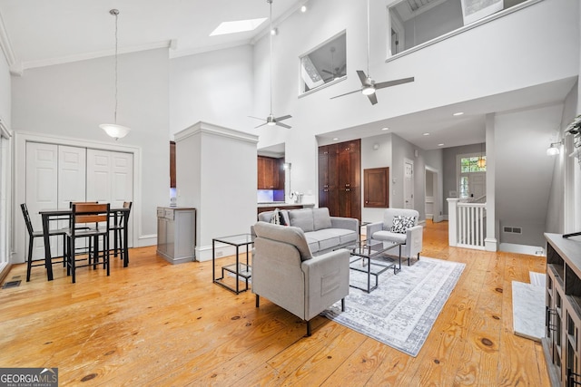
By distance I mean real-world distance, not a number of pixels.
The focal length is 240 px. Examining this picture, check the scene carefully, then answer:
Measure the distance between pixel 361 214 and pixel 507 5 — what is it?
483 centimetres

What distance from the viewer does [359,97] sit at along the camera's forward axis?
206 inches

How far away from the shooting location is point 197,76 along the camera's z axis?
6535 mm

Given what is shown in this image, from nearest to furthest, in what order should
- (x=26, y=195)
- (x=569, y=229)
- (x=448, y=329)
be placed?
(x=448, y=329)
(x=569, y=229)
(x=26, y=195)

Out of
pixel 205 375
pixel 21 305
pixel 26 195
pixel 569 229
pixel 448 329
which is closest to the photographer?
pixel 205 375

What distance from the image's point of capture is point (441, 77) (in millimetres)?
4113

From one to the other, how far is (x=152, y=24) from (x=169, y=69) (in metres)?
1.36

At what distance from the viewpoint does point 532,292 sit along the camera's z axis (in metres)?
2.72

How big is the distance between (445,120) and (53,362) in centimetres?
646

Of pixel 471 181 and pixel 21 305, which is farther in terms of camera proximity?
pixel 471 181

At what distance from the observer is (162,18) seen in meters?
4.30

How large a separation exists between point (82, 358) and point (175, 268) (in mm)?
2058

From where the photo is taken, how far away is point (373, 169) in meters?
6.49

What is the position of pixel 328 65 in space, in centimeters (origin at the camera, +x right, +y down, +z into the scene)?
(110, -373, 700)

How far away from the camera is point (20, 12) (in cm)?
292

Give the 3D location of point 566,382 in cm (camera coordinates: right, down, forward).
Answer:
(131, 90, 114)

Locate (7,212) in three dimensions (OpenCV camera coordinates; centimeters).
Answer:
(-433, 29, 368)

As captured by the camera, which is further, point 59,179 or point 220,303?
point 59,179

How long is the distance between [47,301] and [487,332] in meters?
4.24

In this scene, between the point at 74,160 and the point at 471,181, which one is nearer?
the point at 74,160

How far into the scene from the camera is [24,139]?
3904 millimetres

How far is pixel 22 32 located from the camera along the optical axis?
327 centimetres

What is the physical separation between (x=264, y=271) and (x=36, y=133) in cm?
469
